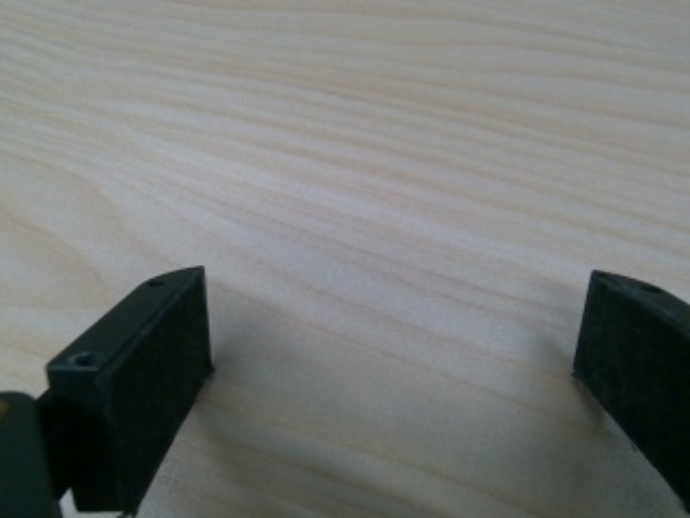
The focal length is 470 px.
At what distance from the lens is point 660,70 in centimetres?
14.7

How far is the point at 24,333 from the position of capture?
0.105m

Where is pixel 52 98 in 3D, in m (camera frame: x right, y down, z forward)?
(-0.089, -0.049, 0.142)

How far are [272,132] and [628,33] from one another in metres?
0.124

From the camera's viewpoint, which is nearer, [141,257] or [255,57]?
[141,257]

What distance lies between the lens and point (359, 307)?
0.355 feet

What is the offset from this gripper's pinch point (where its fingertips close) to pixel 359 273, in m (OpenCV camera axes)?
(-0.006, -0.003, 0.000)

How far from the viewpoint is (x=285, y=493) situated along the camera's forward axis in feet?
0.293

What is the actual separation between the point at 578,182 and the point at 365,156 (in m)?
0.058

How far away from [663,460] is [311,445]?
6.0cm

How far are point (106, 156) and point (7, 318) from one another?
1.96 inches

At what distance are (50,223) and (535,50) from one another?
0.153m

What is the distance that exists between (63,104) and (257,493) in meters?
0.125

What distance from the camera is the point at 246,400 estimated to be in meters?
0.098

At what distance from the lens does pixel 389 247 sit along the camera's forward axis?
116mm

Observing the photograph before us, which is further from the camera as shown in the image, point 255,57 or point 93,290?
point 255,57

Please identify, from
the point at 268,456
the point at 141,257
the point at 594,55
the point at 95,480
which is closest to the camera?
the point at 95,480

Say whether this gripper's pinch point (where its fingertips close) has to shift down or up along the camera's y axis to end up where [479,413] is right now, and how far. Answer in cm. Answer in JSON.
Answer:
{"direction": "down", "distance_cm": 2.5}

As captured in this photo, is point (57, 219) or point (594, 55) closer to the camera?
point (57, 219)

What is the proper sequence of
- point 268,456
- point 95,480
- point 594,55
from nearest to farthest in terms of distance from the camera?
1. point 95,480
2. point 268,456
3. point 594,55

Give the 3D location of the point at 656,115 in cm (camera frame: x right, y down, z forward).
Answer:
(9.2, -4.2, 13.7)

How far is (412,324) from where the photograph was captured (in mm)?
106

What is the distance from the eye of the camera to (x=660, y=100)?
140 millimetres

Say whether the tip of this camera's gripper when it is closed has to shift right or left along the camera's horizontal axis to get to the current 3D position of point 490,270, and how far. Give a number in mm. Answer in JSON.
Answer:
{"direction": "right", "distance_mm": 26}

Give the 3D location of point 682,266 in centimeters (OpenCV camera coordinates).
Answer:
(8.2, 0.2, 11.3)

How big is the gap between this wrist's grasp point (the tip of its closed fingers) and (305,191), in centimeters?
3.4

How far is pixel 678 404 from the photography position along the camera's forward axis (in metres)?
0.064
